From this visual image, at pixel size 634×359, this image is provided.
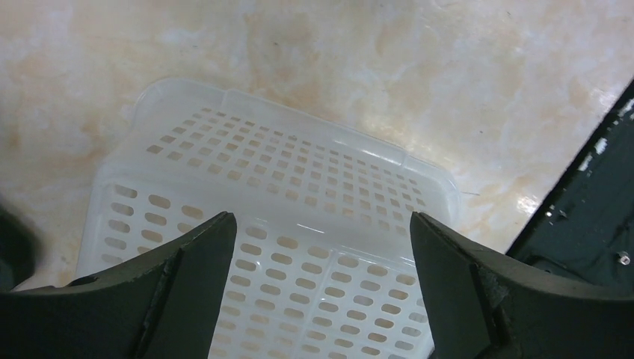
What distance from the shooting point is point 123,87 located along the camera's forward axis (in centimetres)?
23.4

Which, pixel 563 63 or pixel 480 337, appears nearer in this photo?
pixel 480 337

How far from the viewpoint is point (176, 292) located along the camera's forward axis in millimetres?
90

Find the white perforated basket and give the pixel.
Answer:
(247,194)

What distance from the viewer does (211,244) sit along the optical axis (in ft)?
0.382

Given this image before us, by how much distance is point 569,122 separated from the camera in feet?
0.805

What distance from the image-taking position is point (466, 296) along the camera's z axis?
0.295ft

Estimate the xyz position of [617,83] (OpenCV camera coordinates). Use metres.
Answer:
(0.220, -0.072, 0.238)

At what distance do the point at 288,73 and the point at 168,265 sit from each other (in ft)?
0.582

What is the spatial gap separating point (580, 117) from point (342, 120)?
182mm

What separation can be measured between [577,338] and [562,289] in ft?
0.037

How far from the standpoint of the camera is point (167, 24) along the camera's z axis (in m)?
0.223

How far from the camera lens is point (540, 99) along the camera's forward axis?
0.240 metres

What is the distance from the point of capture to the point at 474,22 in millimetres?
226

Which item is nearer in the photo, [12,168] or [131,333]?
[131,333]

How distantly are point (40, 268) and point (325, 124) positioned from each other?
267 mm

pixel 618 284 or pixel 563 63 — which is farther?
pixel 618 284

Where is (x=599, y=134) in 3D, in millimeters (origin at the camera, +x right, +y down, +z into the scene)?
(215, -35, 247)
